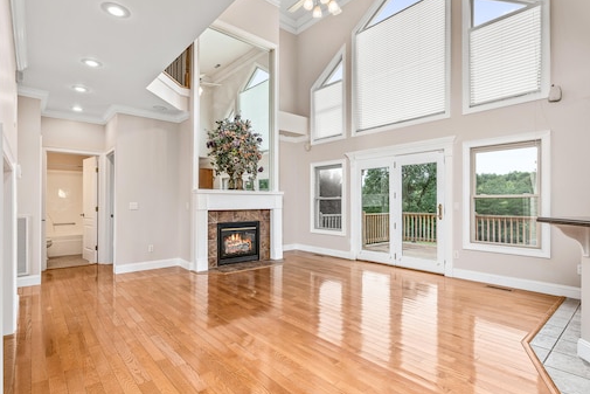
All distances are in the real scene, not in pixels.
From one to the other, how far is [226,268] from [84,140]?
3620 millimetres

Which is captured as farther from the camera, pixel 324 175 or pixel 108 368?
pixel 324 175

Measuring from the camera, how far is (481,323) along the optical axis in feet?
10.2

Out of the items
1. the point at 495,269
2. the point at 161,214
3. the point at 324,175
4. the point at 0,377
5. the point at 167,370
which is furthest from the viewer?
the point at 324,175

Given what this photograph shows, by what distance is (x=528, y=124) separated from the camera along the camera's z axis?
13.9ft

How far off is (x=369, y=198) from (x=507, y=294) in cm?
299

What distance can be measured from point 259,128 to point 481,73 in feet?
13.8

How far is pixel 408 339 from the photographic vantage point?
9.09ft

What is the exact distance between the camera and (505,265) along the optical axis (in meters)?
4.44

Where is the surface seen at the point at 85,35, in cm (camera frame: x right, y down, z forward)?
(-207, -160, 331)

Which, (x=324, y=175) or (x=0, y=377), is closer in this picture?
(x=0, y=377)

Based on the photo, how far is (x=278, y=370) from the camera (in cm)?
232

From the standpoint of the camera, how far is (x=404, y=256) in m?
5.76

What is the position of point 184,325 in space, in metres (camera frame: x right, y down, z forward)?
(-1.09, 1.28, 3.22)

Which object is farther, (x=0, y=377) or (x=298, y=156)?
(x=298, y=156)

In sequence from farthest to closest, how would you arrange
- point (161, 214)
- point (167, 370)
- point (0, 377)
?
point (161, 214)
point (167, 370)
point (0, 377)

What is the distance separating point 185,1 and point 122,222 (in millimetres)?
4145

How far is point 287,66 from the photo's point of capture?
26.8 ft

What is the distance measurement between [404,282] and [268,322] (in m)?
2.43

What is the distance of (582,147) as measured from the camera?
3.76 metres

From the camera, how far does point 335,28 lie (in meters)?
7.26

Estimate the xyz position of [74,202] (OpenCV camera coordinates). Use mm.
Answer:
(-5298, 144, 8018)

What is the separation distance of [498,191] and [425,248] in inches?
60.0
